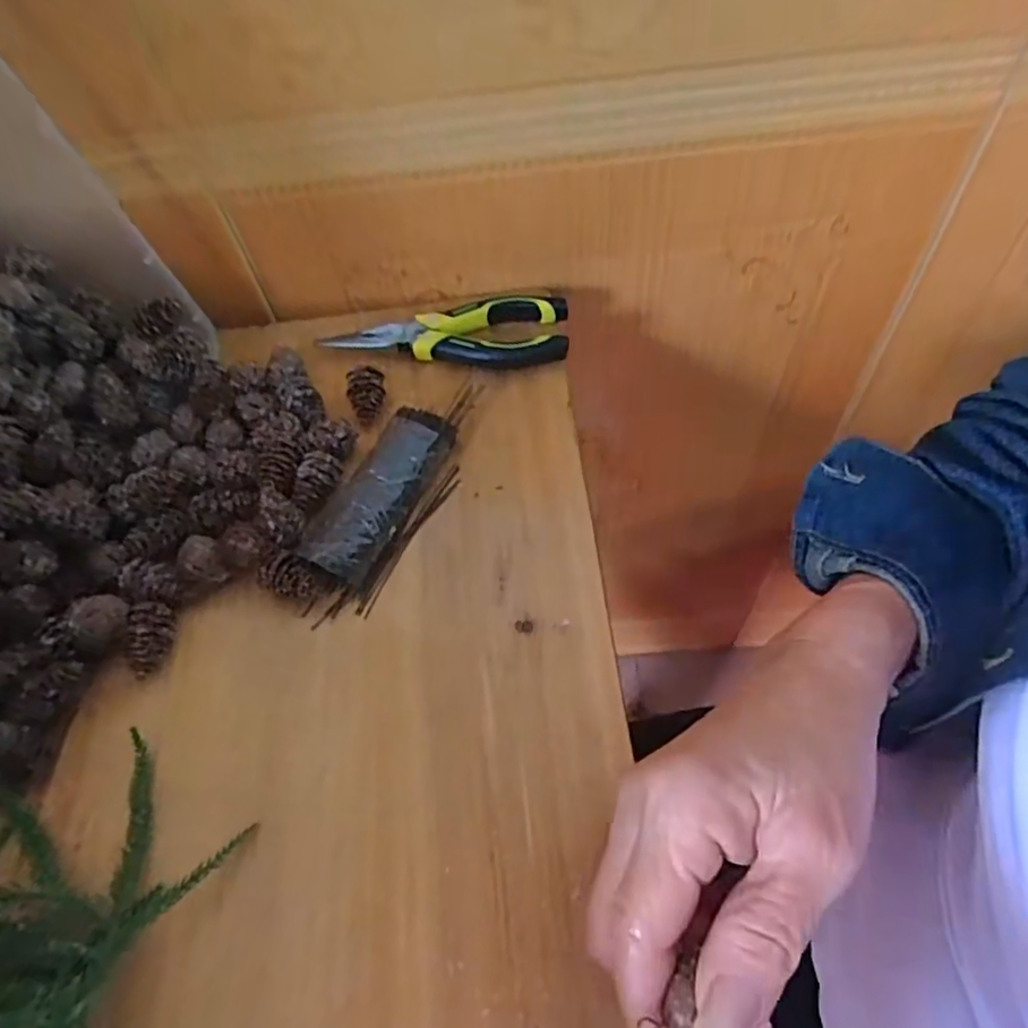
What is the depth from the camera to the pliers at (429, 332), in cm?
42.1
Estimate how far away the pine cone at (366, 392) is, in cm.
39.8
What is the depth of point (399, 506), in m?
0.346
